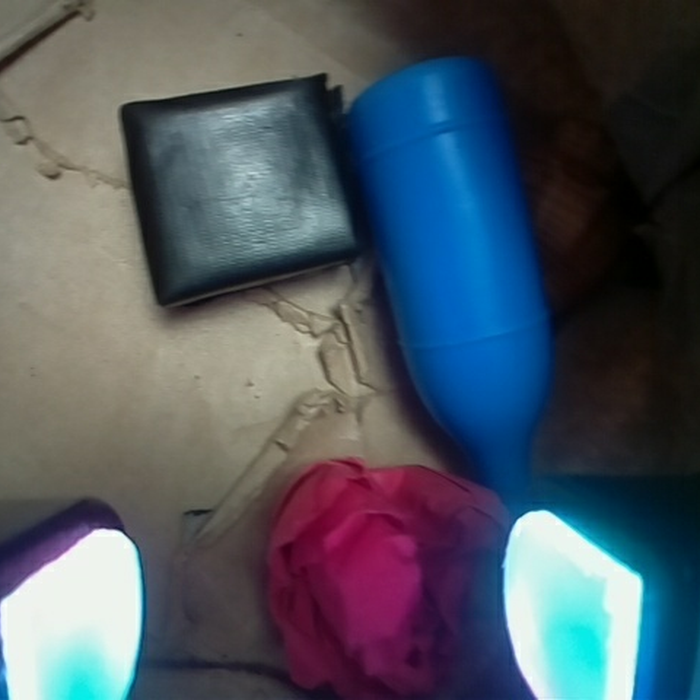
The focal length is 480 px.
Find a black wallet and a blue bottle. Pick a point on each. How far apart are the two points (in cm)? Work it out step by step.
Black wallet: pixel (239, 183), depth ≈ 13.4 cm
Blue bottle: pixel (430, 137), depth ≈ 12.4 cm
Gap in the image plane ≈ 5.2 cm
Depth gap = 13.4 - 12.4 = 1.0 cm
Total distance = √(gap in the image plane² + depth gap²) = √(5.2² + 1.0²) = 5.3 cm
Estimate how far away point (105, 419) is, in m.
0.150
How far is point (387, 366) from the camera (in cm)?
16.9
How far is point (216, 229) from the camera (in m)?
0.133
